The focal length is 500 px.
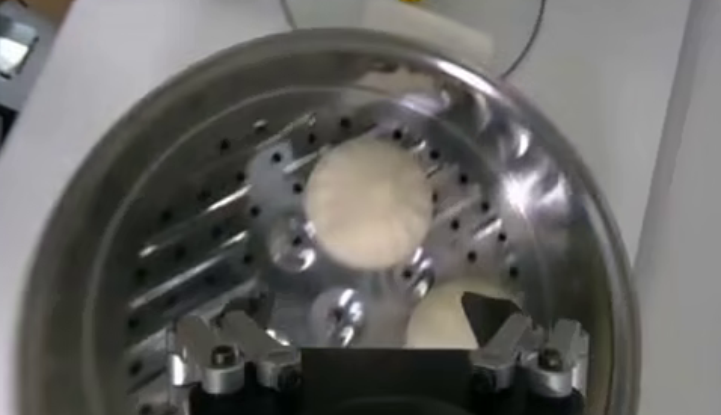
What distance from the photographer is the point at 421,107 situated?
32.2cm

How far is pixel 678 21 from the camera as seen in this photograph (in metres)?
0.565

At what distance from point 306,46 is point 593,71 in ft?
1.336

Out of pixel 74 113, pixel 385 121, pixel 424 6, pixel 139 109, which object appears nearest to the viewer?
pixel 139 109

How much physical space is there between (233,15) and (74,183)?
294mm

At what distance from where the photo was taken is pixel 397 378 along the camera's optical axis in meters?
0.153

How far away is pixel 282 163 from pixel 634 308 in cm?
21.4

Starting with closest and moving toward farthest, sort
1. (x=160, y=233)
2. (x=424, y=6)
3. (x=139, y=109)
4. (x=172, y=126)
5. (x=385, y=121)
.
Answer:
(x=139, y=109) → (x=172, y=126) → (x=160, y=233) → (x=385, y=121) → (x=424, y=6)

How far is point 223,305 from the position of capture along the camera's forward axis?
11.41 inches

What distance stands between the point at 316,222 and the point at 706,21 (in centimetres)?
54.7

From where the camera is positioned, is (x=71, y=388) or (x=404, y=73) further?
(x=404, y=73)

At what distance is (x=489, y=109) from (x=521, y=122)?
0.020 m

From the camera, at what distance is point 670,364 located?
50.3 centimetres

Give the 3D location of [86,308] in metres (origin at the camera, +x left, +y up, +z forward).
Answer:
(0.146, -0.054, 0.260)

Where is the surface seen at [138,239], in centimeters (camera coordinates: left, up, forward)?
(13.0, -1.8, 28.4)

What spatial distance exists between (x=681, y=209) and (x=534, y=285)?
29.2 centimetres

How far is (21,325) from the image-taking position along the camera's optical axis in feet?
0.690

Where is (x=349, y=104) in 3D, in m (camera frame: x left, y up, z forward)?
(0.008, 0.067, 0.320)

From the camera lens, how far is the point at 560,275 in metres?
0.315

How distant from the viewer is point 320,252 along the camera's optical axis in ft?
1.001

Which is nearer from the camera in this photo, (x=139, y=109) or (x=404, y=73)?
(x=139, y=109)

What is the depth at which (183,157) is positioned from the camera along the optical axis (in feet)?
0.967

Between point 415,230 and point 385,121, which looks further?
point 385,121
